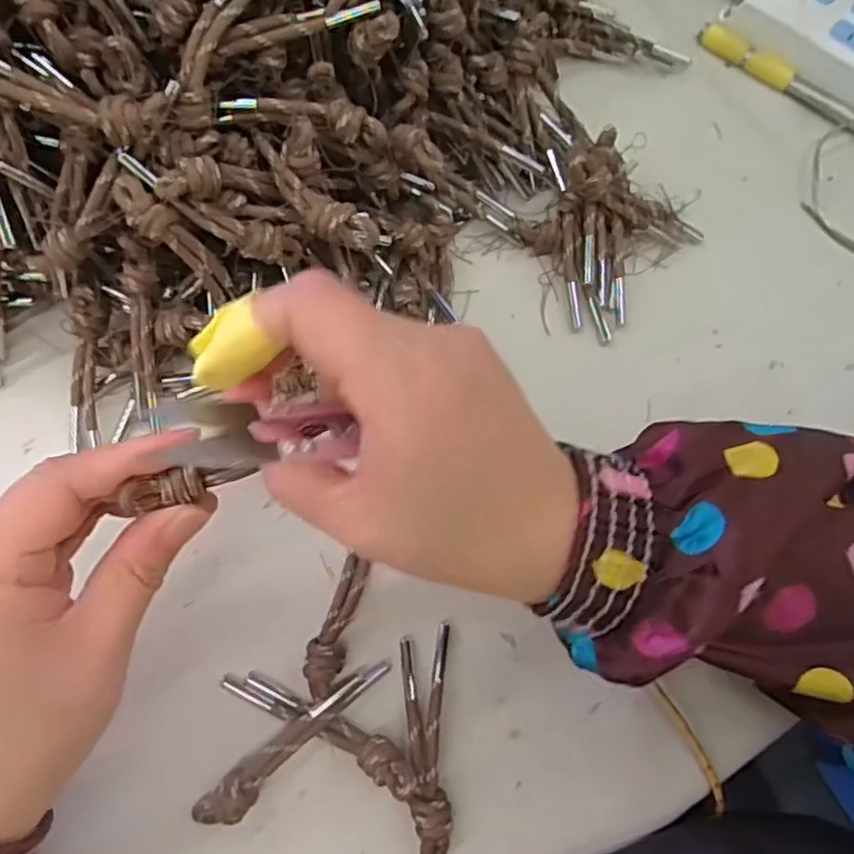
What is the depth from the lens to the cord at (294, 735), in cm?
26.8
